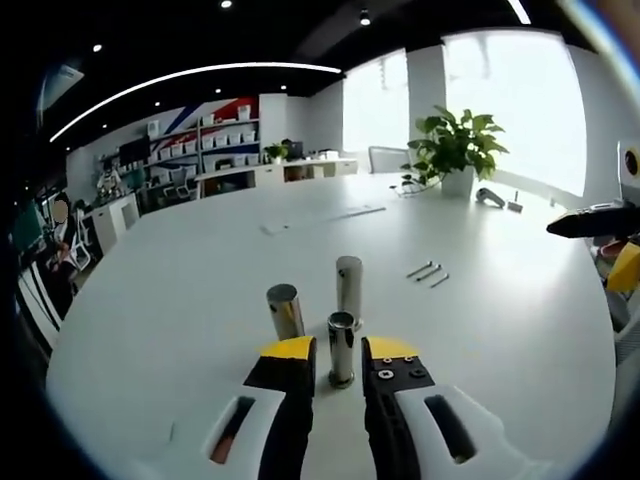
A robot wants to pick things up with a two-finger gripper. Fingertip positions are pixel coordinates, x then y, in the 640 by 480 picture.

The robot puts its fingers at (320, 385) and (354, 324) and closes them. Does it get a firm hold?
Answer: Yes

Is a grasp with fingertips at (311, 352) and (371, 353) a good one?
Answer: Yes

